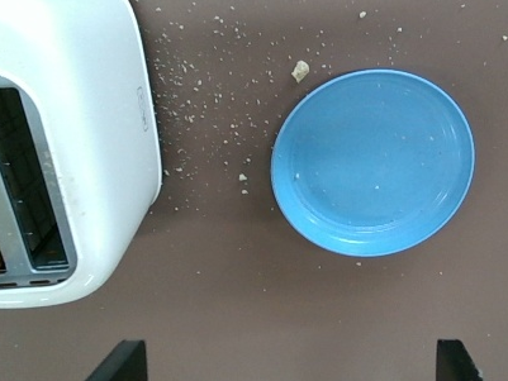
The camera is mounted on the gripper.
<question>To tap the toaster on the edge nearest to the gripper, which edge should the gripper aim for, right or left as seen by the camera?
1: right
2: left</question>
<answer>1: right</answer>
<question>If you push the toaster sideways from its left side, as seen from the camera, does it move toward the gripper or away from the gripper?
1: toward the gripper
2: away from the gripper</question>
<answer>1: toward the gripper</answer>
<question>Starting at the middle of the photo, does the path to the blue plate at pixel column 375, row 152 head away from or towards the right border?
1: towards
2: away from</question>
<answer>1: towards</answer>
